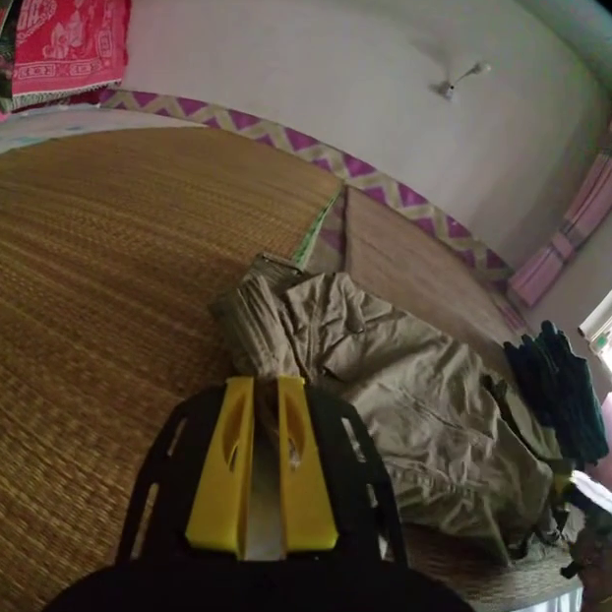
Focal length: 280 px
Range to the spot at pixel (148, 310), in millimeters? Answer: 332 mm.
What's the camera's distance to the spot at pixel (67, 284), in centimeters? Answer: Maybe 29.9 cm.
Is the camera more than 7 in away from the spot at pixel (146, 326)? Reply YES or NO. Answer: YES.
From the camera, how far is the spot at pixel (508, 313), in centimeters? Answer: That's 147.2 cm.
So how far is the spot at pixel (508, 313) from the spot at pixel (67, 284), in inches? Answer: Estimated: 76.5 in.
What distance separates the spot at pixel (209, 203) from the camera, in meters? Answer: Estimated at 0.648 m.
